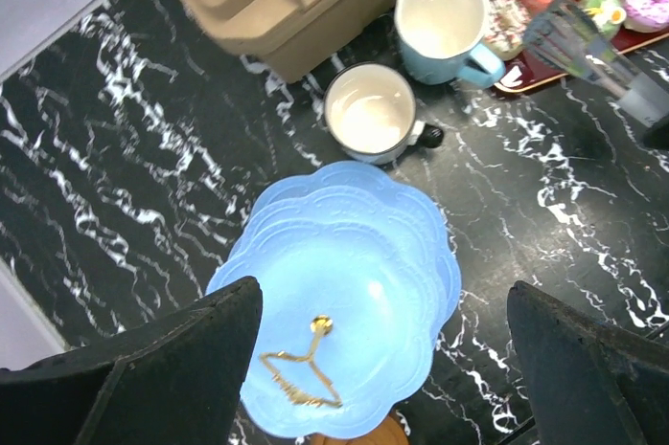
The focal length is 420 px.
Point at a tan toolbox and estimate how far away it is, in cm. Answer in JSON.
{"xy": [290, 33], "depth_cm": 32.0}
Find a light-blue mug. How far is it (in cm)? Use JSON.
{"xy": [440, 24], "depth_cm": 37.1}
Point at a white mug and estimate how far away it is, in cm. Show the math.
Location: (370, 102)
Endpoints: (341, 144), (412, 92)
Size in the image = √((412 − 341)² + (144 − 92)²) = 88 px
Physical size ≈ 8.3 cm
Depth = focal length × physical size / size in the image = 420 × 8.3 / 88 = 39.6 cm
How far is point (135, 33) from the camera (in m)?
0.485
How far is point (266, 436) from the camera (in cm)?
50.0
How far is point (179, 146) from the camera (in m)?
0.490
